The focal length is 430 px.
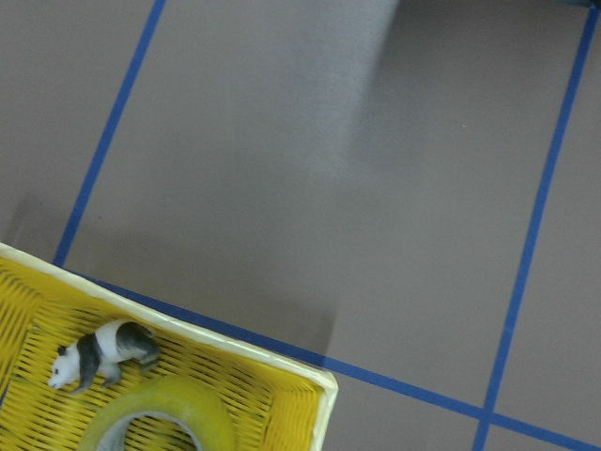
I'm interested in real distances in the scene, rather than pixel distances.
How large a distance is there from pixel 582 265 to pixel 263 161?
300mm

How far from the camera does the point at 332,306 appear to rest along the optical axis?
1.228ft

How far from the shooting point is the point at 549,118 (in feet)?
1.323

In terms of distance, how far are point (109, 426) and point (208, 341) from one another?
92 mm

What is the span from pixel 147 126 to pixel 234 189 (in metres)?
0.098

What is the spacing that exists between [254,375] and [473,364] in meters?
0.186

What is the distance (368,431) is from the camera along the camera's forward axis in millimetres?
359

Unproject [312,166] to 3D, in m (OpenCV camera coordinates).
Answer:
(0.010, -0.052, 0.392)

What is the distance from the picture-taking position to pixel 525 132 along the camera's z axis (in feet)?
1.315

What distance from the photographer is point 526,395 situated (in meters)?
0.368

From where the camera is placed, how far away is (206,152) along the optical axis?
391 millimetres

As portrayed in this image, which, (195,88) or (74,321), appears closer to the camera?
(74,321)

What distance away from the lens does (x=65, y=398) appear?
35.0cm

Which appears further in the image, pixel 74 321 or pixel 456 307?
pixel 456 307

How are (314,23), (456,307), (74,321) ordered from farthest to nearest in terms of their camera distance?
(314,23), (456,307), (74,321)

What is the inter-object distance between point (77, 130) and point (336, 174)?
238mm

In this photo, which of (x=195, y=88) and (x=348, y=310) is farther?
(x=195, y=88)

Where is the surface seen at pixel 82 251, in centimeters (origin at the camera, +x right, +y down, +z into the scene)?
(-19.0, 2.4, 37.6)

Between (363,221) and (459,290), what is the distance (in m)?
0.103

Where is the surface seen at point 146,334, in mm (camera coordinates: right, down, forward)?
(-123, 88, 346)

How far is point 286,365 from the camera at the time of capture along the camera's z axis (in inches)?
11.41

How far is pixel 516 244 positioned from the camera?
386 mm

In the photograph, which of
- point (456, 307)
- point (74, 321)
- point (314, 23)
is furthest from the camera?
point (314, 23)
